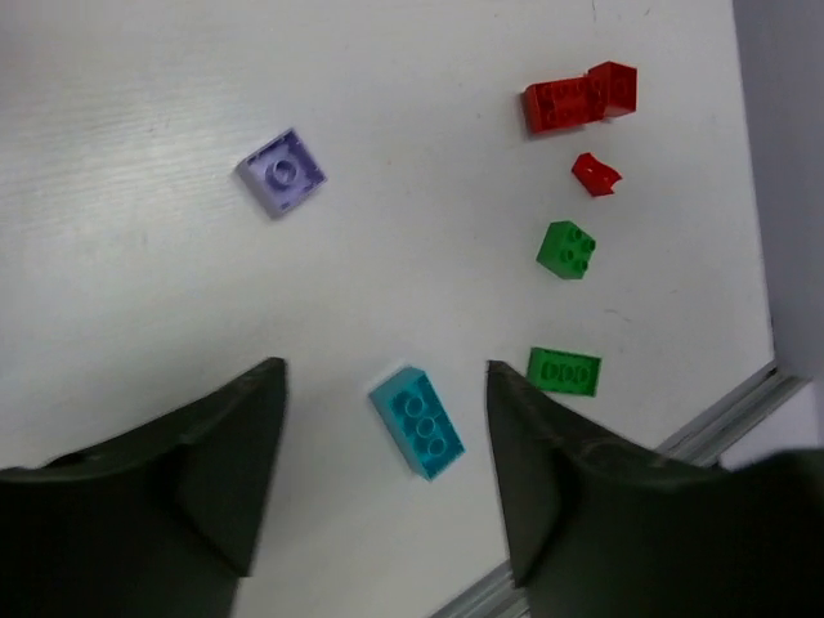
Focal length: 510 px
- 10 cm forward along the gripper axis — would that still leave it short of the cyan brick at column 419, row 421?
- No
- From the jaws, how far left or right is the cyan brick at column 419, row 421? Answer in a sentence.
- The TCP must translate sideways to align with the cyan brick at column 419, row 421, by 0.6 in to the right.
